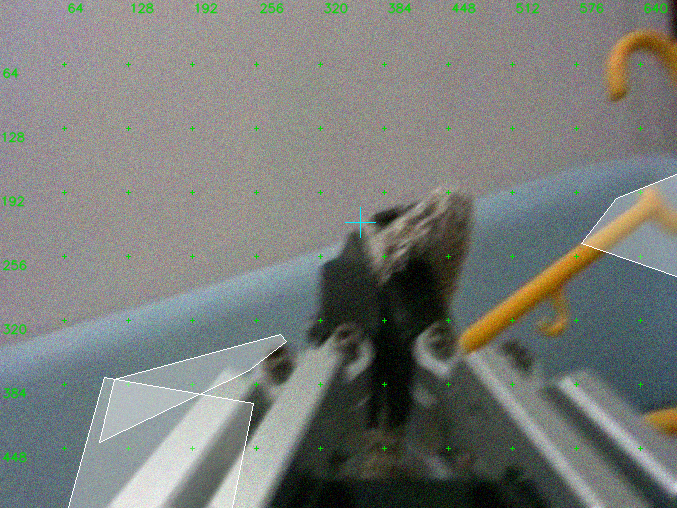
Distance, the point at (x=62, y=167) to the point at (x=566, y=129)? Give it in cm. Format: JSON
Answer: {"estimate_cm": 108.9}
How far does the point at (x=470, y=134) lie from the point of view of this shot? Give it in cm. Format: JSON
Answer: {"estimate_cm": 77.2}
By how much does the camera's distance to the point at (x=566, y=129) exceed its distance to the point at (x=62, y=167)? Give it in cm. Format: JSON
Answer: {"estimate_cm": 15.5}
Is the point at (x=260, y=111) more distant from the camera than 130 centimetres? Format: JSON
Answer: {"estimate": false}
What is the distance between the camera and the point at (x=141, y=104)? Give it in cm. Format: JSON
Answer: {"estimate_cm": 66.9}
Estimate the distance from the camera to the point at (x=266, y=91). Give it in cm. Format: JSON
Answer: {"estimate_cm": 70.3}
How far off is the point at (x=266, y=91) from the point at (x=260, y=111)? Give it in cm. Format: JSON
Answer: {"estimate_cm": 3.3}
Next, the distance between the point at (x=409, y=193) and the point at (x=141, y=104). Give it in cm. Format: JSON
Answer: {"estimate_cm": 56.6}
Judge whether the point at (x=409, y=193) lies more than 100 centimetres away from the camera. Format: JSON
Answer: {"estimate": false}
